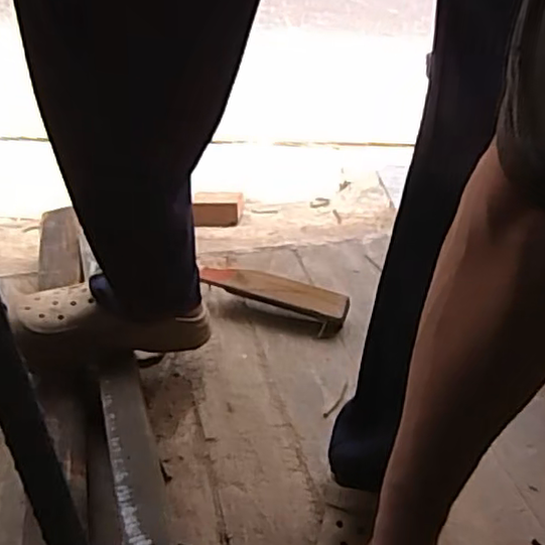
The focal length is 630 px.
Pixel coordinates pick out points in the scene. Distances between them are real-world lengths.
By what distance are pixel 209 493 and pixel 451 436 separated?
0.506m

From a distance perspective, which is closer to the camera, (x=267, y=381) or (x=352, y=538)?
(x=352, y=538)

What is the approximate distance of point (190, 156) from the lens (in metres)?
0.683

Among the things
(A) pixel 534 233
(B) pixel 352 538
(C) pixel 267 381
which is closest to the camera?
(A) pixel 534 233

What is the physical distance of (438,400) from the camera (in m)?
0.325

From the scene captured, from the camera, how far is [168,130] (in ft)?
2.182

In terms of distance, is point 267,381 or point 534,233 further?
point 267,381

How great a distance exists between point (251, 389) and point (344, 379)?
145 millimetres

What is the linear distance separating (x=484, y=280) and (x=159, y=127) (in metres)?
0.445

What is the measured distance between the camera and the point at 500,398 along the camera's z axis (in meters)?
0.304

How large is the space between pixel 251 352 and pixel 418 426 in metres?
0.666

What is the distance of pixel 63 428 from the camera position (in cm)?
76.7

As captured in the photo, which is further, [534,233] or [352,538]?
[352,538]

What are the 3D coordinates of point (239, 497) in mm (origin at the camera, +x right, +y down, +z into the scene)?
(-41, 280, 754)

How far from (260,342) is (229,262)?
0.800 ft

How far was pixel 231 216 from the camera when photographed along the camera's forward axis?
56.50 inches

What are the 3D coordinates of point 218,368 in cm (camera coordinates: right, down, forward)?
(-8.1, 14.9, 95.9)

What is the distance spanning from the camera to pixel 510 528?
2.381 ft

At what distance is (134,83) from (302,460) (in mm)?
484

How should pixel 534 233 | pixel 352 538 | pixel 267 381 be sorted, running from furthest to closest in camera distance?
1. pixel 267 381
2. pixel 352 538
3. pixel 534 233

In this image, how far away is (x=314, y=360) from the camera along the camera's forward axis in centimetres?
98.6

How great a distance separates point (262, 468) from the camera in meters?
0.799

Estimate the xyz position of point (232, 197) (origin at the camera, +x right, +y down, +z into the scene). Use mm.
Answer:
(-87, -158, 1493)
